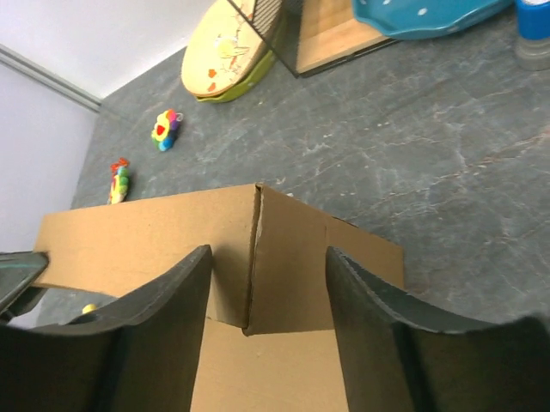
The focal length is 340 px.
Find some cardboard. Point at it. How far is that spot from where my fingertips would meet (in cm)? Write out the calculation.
Where the fingertips would meet: at (269, 253), depth ≈ 14.9 cm
Cardboard: at (270, 239), depth ≈ 14.2 cm
Forward = object depth - fingertip depth = 14.2 - 14.9 = -0.7 cm
Right of the fingertips ≈ 0.1 cm
Down from the fingertips ≈ -0.7 cm
Distance = sqrt(forward^2 + right^2 + down^2) = sqrt((-0.7)^2 + 0.1^2 + (-0.7)^2) = 1.0 cm
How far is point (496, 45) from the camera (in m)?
0.28
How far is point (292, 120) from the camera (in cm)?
40.3
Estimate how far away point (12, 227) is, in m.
0.71
